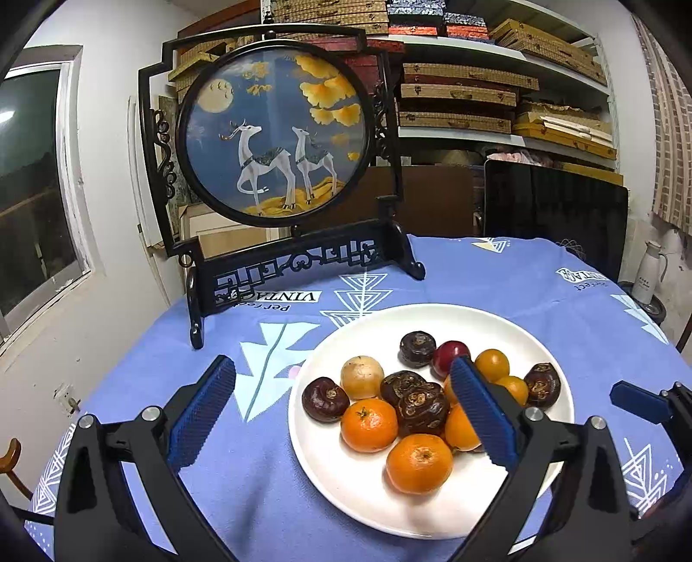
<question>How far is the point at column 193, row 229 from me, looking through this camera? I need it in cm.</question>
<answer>roughly 120.8 cm</answer>
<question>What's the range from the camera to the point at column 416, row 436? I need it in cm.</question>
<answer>roughly 15.4 cm</answer>
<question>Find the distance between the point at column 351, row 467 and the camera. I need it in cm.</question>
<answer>roughly 16.8 cm</answer>
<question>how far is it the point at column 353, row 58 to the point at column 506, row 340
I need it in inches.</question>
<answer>roughly 43.0 in</answer>
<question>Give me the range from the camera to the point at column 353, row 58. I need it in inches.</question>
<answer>roughly 30.1 in</answer>
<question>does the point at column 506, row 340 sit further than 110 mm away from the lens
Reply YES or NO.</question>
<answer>YES</answer>
